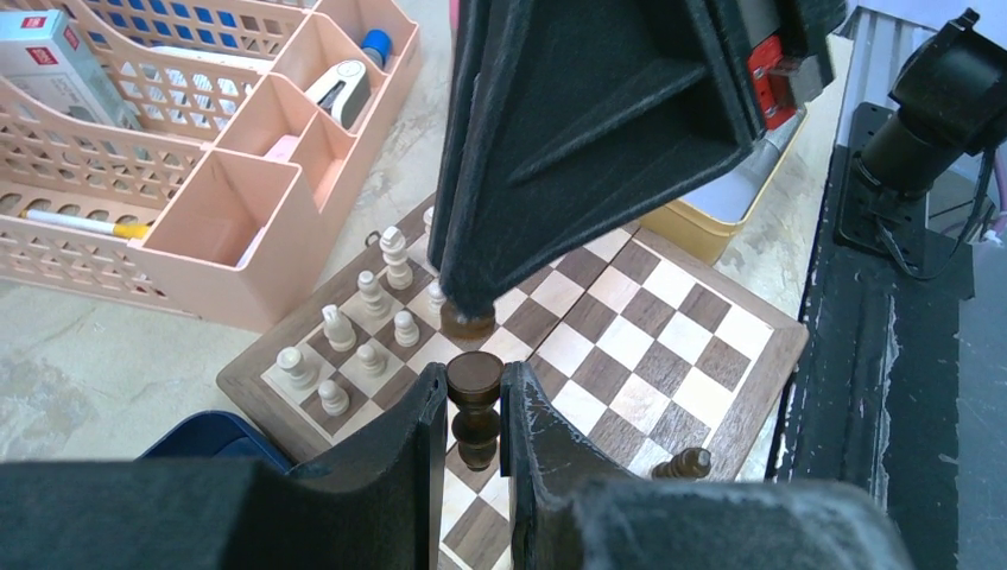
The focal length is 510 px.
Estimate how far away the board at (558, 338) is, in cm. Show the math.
Real size ≈ 35.6 cm
Opposite edges: (277, 326), (799, 350)
Size in pixels = sqrt((799 - 277)^2 + (350 - 326)^2) = 523 px
Distance from the camera = focal length * real size / size in pixels = 510 * 35.6 / 523 = 34.7 cm
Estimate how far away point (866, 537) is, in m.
0.032
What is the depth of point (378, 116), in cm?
43.4
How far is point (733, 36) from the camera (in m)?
0.100
